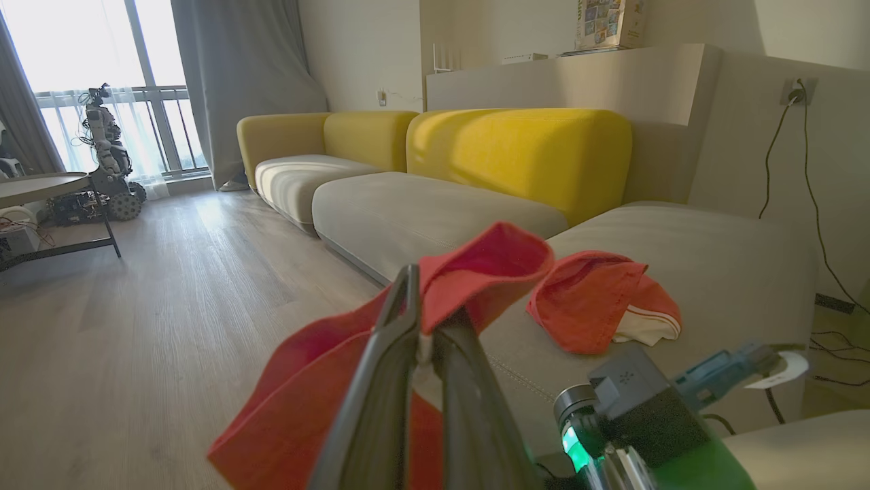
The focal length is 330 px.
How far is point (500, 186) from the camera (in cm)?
143.4
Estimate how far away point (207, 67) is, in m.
2.826
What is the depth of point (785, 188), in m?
1.056
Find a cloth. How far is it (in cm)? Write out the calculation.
Pixel: (596, 305)
Edge pixels: (593, 250), (608, 343)
Size in the image = √((608 − 593)² + (343 − 250)²) = 94 px
True size ≈ 13.2 cm
Depth = focal length × true size / size in the image = 330 × 13.2 / 94 = 46.3 cm
